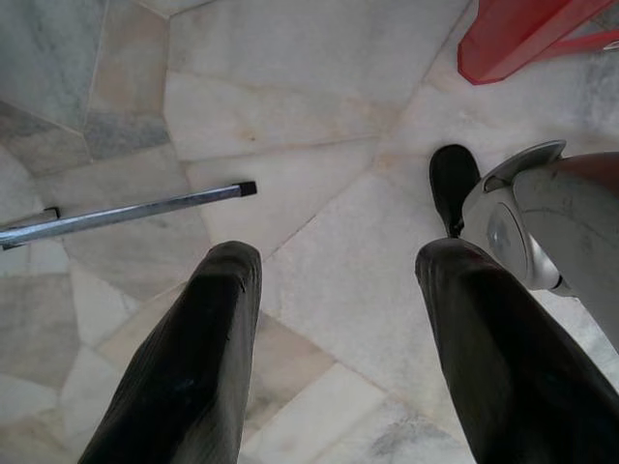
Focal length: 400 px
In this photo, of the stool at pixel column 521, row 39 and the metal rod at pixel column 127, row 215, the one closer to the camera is the stool.
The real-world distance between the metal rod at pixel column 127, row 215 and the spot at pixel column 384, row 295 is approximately 41.8 centimeters.
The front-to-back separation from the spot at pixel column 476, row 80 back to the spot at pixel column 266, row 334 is 16.6 centimeters.
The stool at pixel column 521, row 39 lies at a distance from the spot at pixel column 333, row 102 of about 28.9 centimeters.
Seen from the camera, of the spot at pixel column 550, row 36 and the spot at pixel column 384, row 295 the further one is the spot at pixel column 384, row 295.
